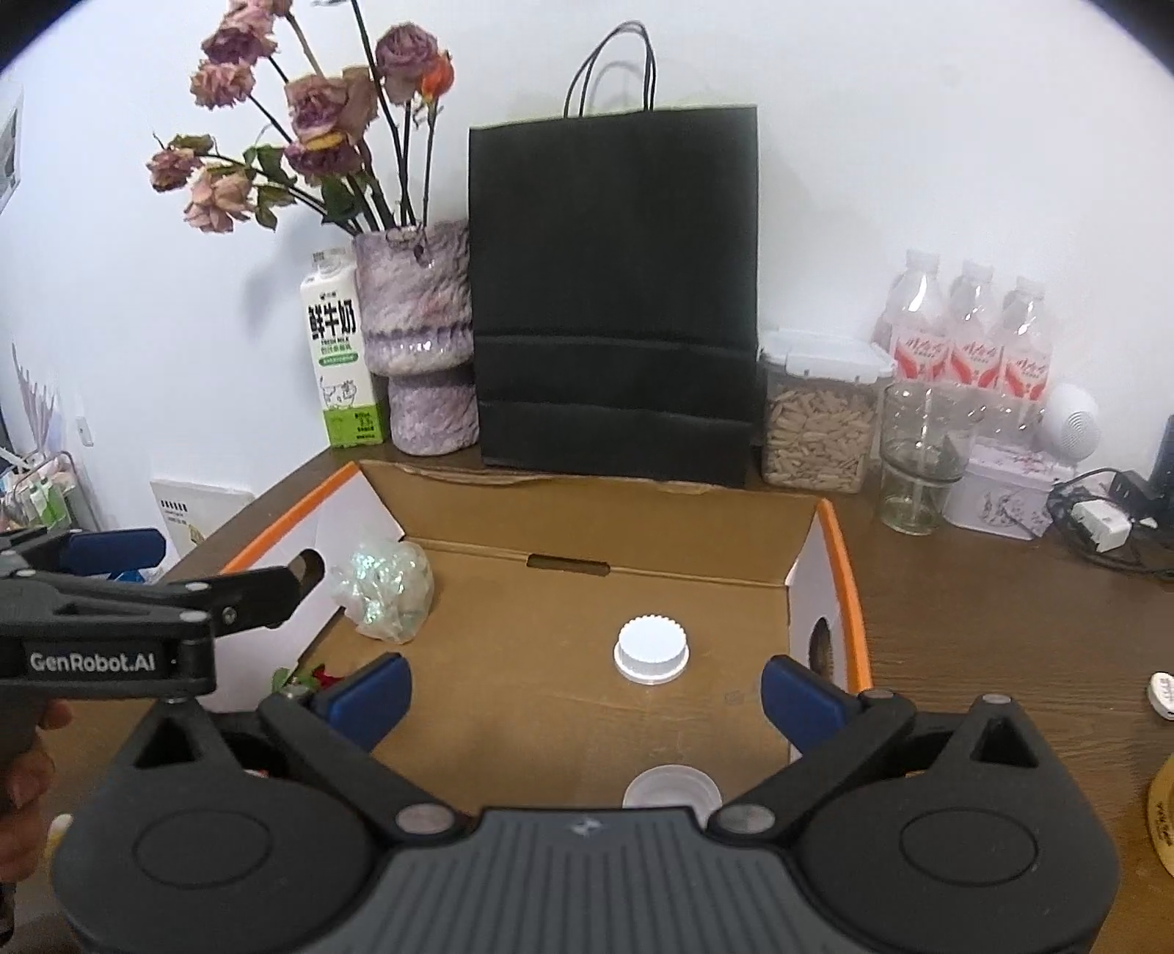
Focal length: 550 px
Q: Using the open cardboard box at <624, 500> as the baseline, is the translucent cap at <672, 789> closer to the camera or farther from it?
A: closer
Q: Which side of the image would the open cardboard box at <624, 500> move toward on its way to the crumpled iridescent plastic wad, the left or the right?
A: left
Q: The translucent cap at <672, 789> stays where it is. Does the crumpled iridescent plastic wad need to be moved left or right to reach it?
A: right
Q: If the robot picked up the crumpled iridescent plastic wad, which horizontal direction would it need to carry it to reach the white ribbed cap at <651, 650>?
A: right
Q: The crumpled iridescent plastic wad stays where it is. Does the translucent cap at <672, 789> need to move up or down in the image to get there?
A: up
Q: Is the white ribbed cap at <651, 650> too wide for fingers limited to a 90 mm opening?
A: no
